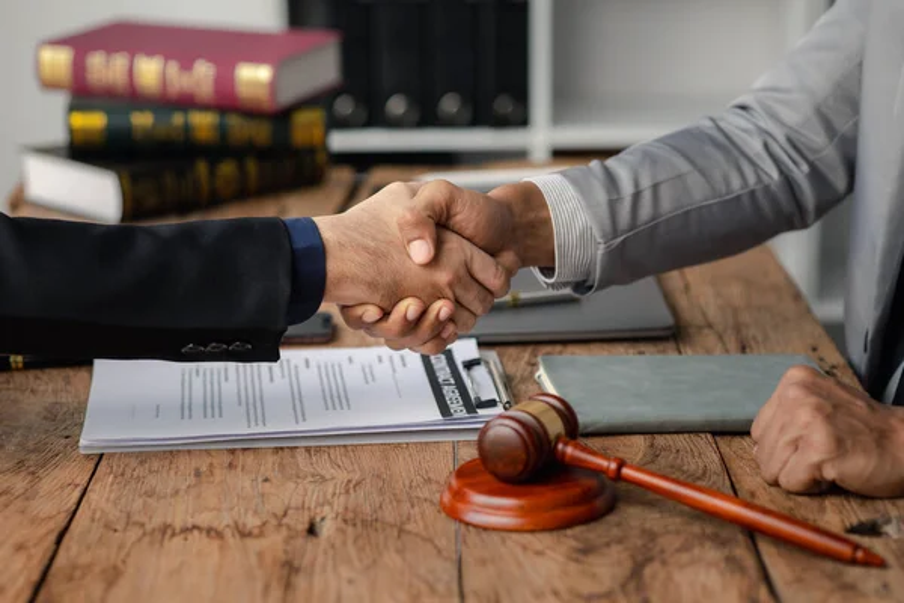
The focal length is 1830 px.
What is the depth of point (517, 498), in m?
1.03
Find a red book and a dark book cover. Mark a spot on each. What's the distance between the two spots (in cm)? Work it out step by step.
Red book: pixel (195, 64), depth: about 178.0 cm
Dark book cover: pixel (184, 130), depth: about 177.6 cm
Offset in the image plane: about 6.5 cm
Depth offset = 178.0 - 177.6 = 0.4 cm
Straight-line distance = sqrt(offset in the image plane^2 + depth offset^2) = sqrt(6.5^2 + 0.4^2) = 6.5 cm
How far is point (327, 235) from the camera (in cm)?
126.9
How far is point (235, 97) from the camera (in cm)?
177.0
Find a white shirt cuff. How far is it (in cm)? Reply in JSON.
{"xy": [567, 234], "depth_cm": 134.5}
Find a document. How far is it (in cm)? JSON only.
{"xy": [288, 400], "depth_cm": 120.1}
